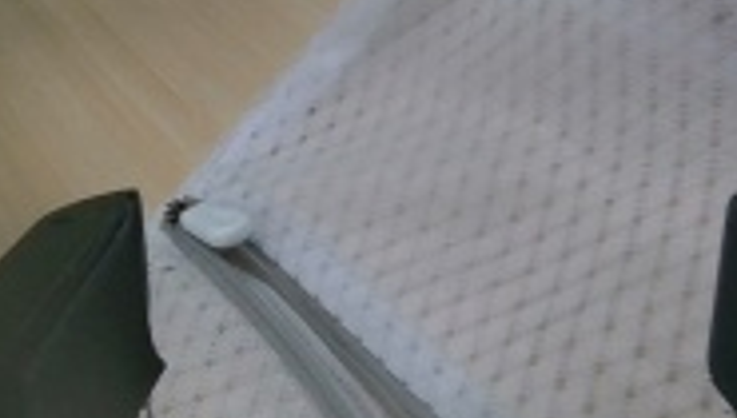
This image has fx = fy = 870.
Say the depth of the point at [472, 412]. 15.9 cm
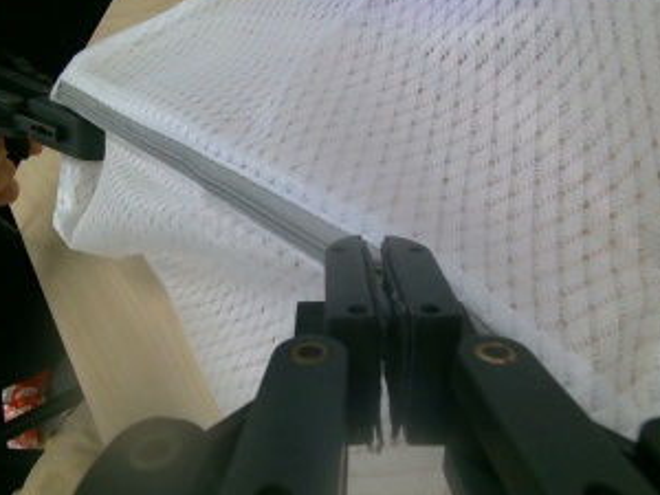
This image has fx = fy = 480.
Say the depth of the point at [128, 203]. 20.0 cm
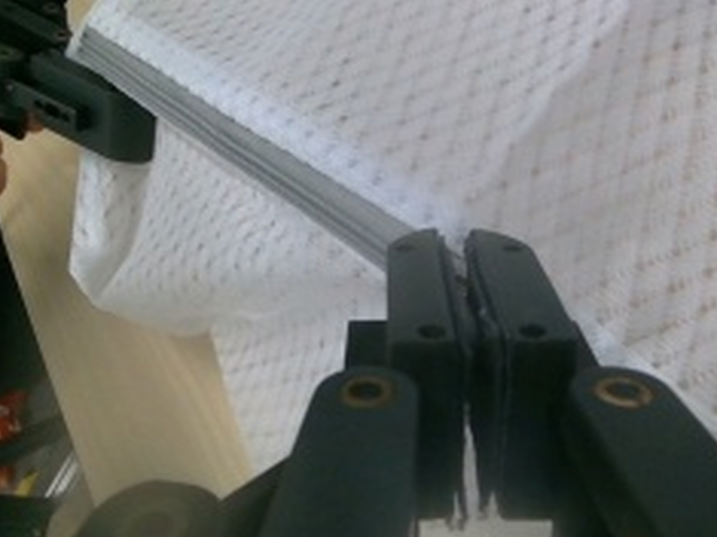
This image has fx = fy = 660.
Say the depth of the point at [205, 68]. 16.8 cm
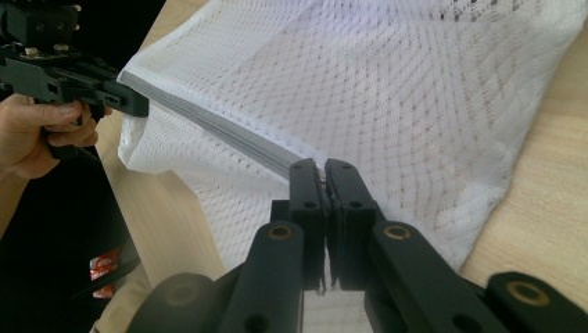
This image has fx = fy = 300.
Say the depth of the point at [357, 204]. 7.7 cm
